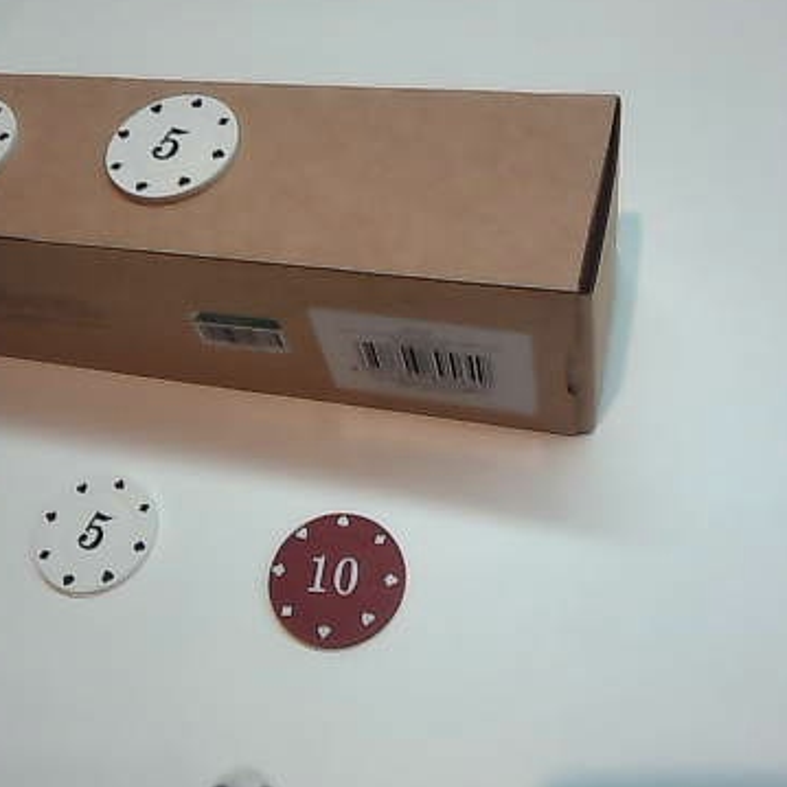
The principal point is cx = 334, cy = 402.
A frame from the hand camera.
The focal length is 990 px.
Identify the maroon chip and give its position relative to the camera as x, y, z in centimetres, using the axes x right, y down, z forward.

(0.1, 4.6, 27.7)

